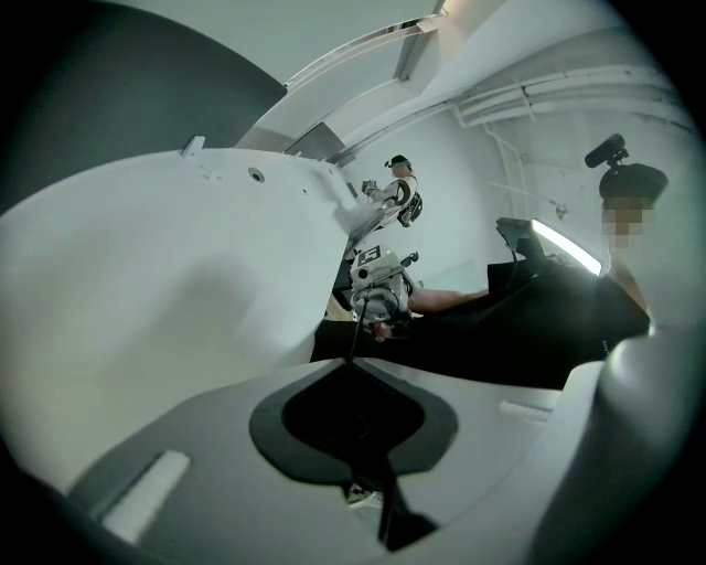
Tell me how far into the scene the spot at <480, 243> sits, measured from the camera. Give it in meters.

2.238 m

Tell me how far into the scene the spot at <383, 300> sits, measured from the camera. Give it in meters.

0.222 m

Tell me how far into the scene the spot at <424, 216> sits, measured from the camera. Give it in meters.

2.192 m

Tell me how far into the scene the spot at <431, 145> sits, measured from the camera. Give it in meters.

1.682 m

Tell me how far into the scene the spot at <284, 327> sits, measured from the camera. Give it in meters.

0.357 m

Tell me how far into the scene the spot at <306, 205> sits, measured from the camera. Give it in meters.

0.705 m

